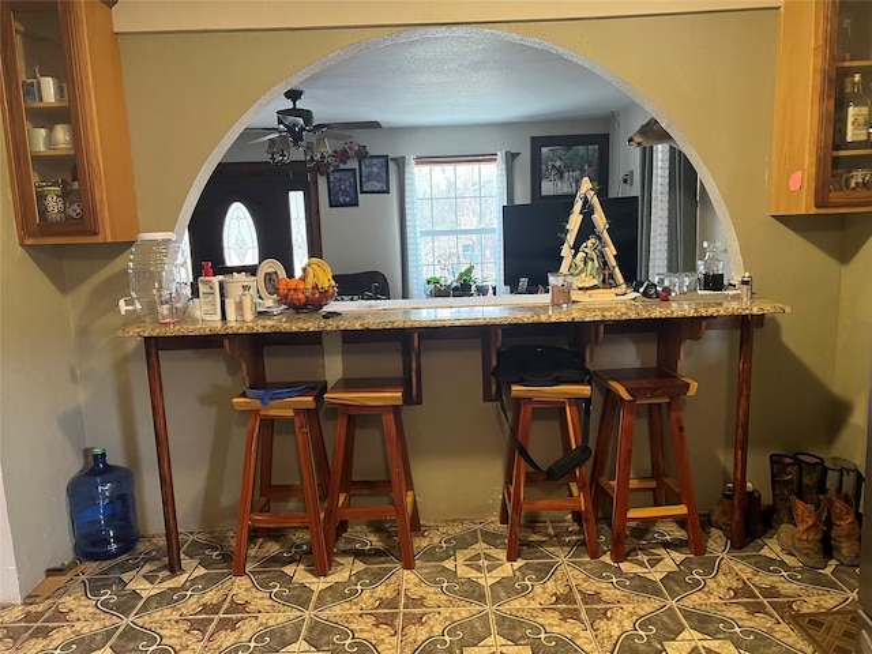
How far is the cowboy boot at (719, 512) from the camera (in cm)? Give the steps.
Edge pixels: (730, 492), (727, 537)
True size ≈ 17.2 cm
Size in the image = √((730 − 727)² + (537 − 492)²) = 45 px
Focal length ≈ 650 px
Distance from the camera = focal length × true size / size in the image = 650 × 17.2 / 45 = 248.4 cm
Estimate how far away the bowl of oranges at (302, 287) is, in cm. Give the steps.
Edge pixels: (275, 285), (336, 285)
True size ≈ 21.5 cm
Size in the image = 336 − 275 = 61 px
Distance from the camera = focal length × true size / size in the image = 650 × 21.5 / 61 = 229.1 cm
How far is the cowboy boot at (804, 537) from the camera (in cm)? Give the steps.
Edge pixels: (802, 500), (802, 564)
True size ≈ 22.0 cm
Size in the image = 564 − 500 = 64 px
Distance from the camera = focal length × true size / size in the image = 650 × 22.0 / 64 = 223.4 cm
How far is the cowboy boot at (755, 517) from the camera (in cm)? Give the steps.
Edge pixels: (753, 489), (755, 538)
True size ≈ 18.7 cm
Size in the image = √((755 − 753)² + (538 − 489)²) = 49 px
Distance from the camera = focal length × true size / size in the image = 650 × 18.7 / 49 = 248.1 cm
